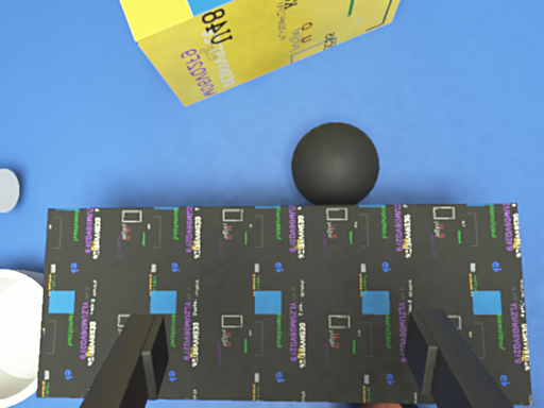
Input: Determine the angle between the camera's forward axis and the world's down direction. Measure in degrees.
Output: 8
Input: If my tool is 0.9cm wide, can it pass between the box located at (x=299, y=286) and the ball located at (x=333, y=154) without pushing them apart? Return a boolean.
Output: false
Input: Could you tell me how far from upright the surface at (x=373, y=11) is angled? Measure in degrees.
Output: 0
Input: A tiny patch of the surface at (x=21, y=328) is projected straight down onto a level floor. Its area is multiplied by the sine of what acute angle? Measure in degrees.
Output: 90
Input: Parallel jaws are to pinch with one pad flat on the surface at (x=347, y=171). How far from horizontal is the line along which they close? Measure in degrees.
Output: 68
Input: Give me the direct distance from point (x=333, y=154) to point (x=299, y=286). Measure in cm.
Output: 8.2
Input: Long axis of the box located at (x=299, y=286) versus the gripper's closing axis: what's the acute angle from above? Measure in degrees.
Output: 1
